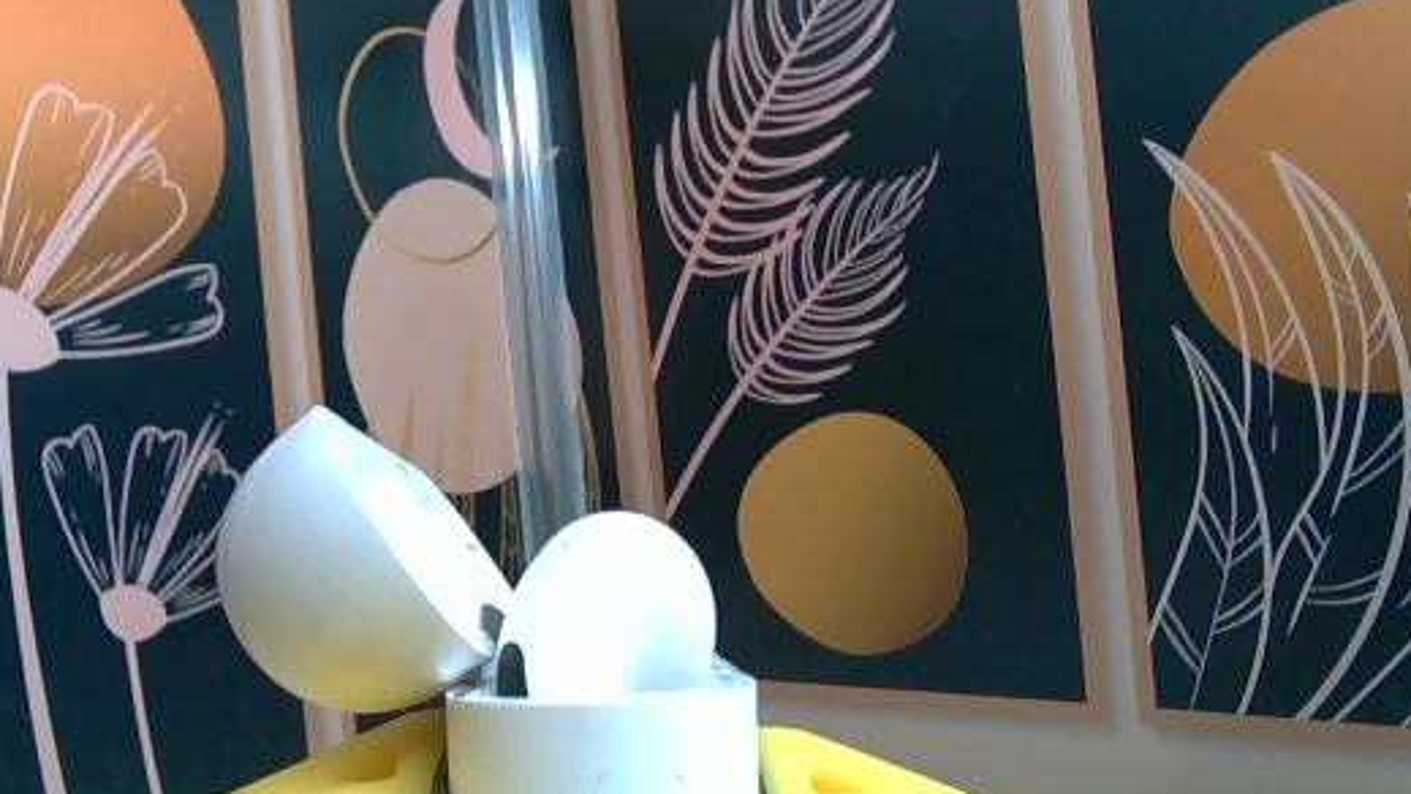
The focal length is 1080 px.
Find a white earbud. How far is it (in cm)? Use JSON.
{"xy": [610, 615], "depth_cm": 7.2}
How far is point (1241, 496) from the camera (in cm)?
65.8
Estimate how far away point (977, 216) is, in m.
0.74
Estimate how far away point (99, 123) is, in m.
0.61
